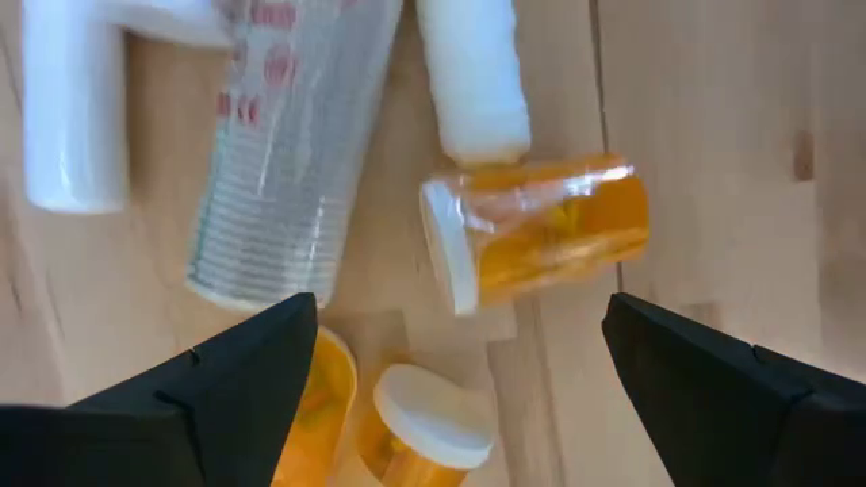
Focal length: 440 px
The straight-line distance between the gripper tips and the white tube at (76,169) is 141 millimetres.
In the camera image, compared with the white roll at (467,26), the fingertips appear lower.
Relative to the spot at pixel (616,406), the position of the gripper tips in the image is higher.
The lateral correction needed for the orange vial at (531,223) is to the right.
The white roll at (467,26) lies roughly 95 millimetres from the fingertips.
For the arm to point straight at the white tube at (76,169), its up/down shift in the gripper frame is 27 millimetres up.
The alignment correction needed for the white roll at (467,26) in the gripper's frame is 1 millimetre to the right and 72 millimetres up.
